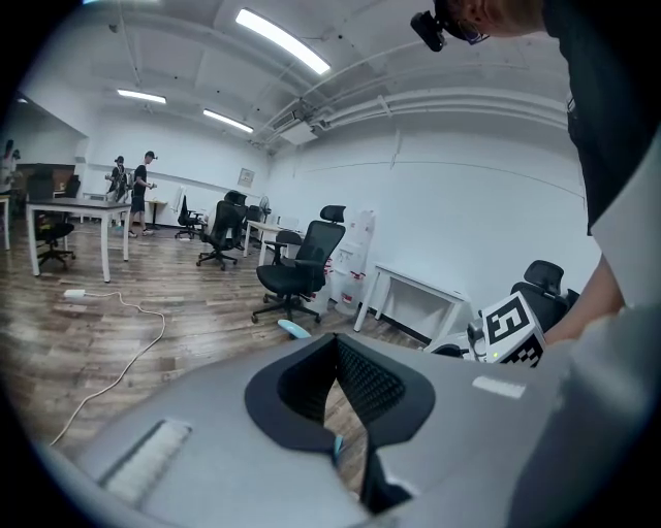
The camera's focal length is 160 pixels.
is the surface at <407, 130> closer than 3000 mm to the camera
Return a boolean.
True
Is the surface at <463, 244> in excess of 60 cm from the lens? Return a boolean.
True
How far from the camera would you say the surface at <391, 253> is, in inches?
75.5 in.
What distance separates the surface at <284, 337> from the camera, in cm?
119.1 cm.
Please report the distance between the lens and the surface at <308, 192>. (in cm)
303.4 cm.
